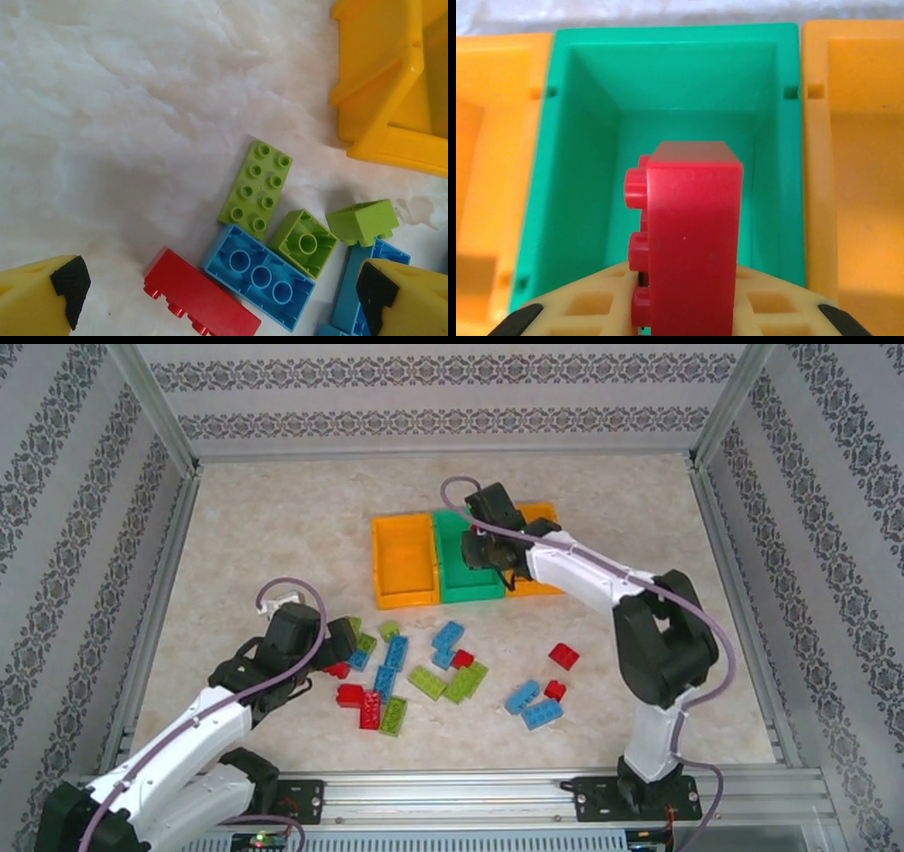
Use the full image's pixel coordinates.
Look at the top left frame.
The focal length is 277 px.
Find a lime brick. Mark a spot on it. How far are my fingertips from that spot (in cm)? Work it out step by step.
Where the fingertips would meet: pixel (221, 271), depth: about 9.4 cm
Lime brick: pixel (255, 189), depth: about 18.6 cm
Ahead = object depth - fingertip depth = 18.6 - 9.4 = 9.2 cm
Right of the fingertips: about 2.4 cm
Down from the fingertips: about -2.1 cm
Total distance = sqrt(ahead^2 + right^2 + down^2) = sqrt(9.2^2 + 2.4^2 + (-2.1)^2) = 9.7 cm
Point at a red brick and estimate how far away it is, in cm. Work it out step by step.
Position in the image: (199, 305)
Edges: (188, 318), (214, 283)
Span in pixels = sqrt((214 - 188)^2 + (318 - 283)^2) = 44 px
Real span: about 2.1 cm
Depth = focal length * real span / span in pixels = 277 * 2.1 / 44 = 13.2 cm
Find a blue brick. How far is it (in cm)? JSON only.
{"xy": [259, 276], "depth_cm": 16.5}
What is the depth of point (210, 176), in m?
0.190
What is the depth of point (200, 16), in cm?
21.7
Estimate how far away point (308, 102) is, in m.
0.225
